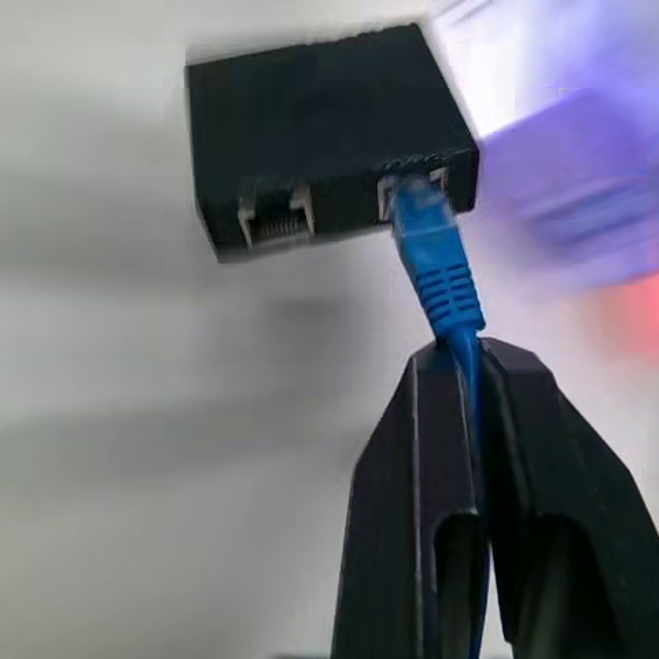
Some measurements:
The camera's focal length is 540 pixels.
Measure the width of the matte black box located at (302, 126) from the image. Use a full sentence. The real-world width of the matte black box located at (302, 126) is close to 0.052 metres.
Checking: how far is the matte black box located at (302, 126) from my camera right now? Use a full sentence. The camera sees the matte black box located at (302, 126) at a depth of 0.104 metres.
